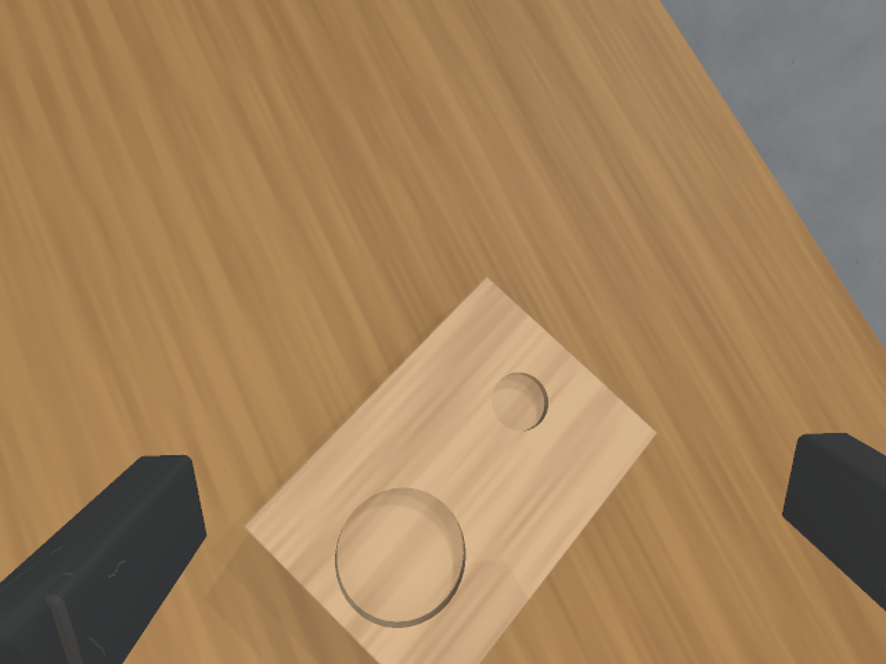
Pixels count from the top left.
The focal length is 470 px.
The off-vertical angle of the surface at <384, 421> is 90 degrees.
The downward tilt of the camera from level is 76 degrees.
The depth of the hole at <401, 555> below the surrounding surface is 5 mm.
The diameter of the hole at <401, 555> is 37 mm.
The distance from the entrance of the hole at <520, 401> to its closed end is 4 mm.
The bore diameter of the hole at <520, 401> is 18 mm.
